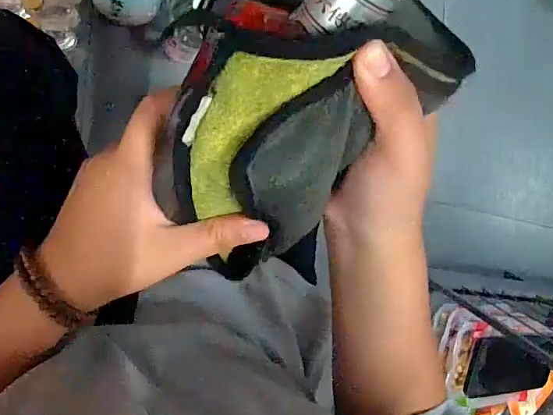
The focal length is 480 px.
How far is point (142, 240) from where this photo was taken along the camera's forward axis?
0.246m

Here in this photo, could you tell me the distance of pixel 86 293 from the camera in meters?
0.245

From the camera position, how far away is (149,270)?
0.251m

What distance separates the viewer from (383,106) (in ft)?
0.627

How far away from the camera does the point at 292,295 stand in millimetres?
468

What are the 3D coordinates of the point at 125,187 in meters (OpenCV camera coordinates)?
(-0.078, -0.011, 0.241)

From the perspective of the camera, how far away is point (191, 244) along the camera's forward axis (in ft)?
0.832

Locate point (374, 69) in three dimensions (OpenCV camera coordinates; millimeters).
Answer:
(41, -54, 183)

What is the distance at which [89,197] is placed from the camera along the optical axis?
24.6cm

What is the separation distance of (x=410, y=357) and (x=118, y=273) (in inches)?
7.59

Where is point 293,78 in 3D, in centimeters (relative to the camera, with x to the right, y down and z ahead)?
(0.8, -4.6, 17.0)

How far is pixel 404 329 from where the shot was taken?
28.6cm

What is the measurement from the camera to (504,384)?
625mm
